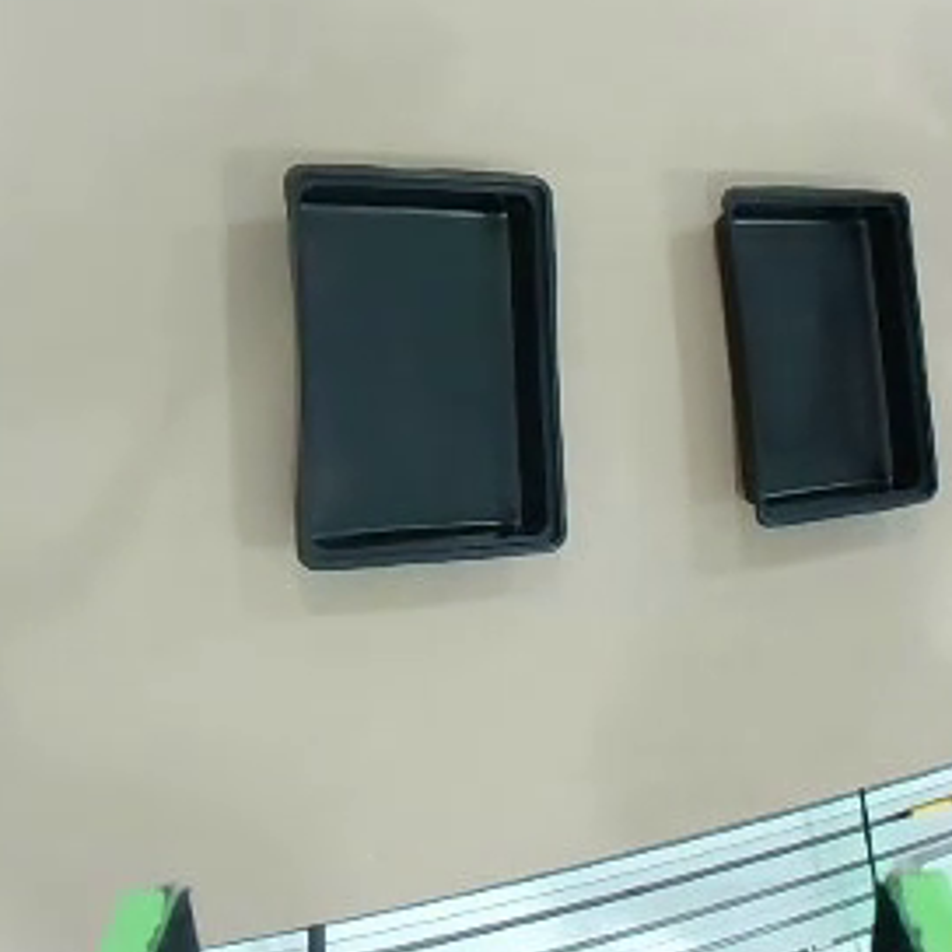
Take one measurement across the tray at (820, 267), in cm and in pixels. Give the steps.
Actual span: about 19.2 cm
Edge pixels: (812, 190), (843, 517)
Span in the image = sqrt((843 - 812)^2 + (517 - 190)^2) = 328 px
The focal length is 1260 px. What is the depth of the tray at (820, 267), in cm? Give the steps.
Depth = focal length * actual span / span in the image = 1260 * 19.2 / 328 = 73.8 cm
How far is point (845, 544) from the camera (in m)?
0.752
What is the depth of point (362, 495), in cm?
61.5
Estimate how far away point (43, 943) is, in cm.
55.3
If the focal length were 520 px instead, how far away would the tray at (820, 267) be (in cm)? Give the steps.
Depth = focal length * actual span / span in the image = 520 * 19.2 / 328 = 30.4 cm
